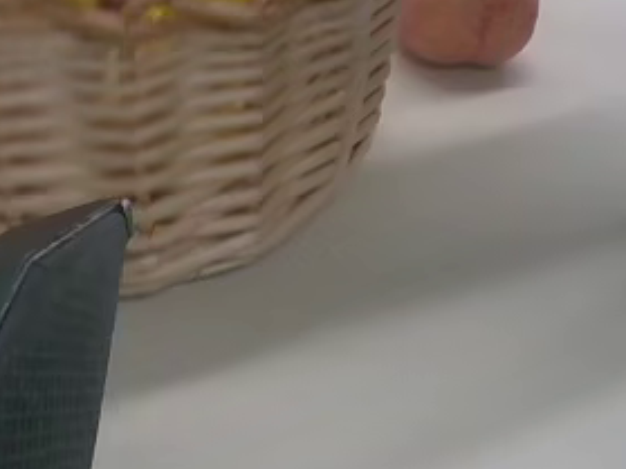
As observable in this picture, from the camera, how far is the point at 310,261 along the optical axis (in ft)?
0.932

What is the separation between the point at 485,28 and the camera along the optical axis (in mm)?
356

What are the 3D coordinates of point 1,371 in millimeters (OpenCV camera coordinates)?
(-23, 10, 67)

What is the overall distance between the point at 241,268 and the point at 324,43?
0.081 m

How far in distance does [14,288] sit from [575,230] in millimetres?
261

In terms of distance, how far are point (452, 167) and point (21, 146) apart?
0.162m

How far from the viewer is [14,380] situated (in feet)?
0.227

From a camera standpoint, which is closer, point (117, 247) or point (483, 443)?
point (117, 247)

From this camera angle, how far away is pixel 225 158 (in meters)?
0.237

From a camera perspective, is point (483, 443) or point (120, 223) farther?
point (483, 443)

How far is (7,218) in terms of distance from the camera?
23.8 cm

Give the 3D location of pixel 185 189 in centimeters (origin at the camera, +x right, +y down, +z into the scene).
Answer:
(-3.4, -1.2, 23.7)

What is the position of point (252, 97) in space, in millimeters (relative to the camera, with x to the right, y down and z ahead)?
(-16, -35, 227)

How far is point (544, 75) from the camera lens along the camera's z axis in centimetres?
38.0

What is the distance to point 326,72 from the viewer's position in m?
0.238

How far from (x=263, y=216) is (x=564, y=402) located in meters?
0.100

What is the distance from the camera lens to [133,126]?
0.220m

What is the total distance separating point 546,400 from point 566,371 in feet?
0.044

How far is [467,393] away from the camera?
0.824 feet

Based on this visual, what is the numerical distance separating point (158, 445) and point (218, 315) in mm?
47
